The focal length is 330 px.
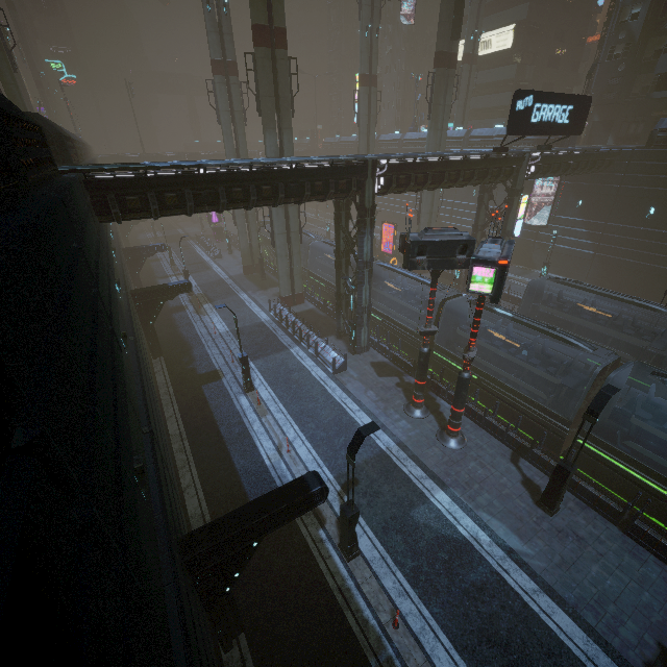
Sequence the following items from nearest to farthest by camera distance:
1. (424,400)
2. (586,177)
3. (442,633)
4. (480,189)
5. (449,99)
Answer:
(442,633)
(424,400)
(480,189)
(449,99)
(586,177)

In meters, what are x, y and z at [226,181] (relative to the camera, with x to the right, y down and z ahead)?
(-4.44, -6.30, 13.86)

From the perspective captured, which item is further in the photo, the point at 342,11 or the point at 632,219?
the point at 342,11

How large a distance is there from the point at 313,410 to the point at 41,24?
315 ft

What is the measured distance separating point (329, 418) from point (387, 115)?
7273cm

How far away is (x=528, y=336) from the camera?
869 inches

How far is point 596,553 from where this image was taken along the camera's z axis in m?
11.7

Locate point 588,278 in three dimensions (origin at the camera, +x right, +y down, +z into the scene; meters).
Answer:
(25.76, -5.53, 33.72)

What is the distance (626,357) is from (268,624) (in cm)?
2072

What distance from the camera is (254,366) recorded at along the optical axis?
72.4 ft

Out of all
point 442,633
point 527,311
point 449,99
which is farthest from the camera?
point 449,99

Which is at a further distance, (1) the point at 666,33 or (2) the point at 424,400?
(1) the point at 666,33

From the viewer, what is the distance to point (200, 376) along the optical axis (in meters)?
21.2

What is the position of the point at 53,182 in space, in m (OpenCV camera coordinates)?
(-7.02, -3.78, 8.37)

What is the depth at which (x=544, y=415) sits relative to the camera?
50.3 feet

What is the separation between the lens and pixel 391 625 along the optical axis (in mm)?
10023

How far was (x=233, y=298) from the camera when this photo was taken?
32.1 metres

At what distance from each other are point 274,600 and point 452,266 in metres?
13.6

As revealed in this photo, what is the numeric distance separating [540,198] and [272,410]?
3585 cm

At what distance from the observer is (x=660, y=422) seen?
12906 millimetres

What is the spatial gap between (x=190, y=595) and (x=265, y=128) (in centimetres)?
2557

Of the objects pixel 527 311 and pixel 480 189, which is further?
pixel 480 189

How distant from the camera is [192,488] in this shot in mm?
14234
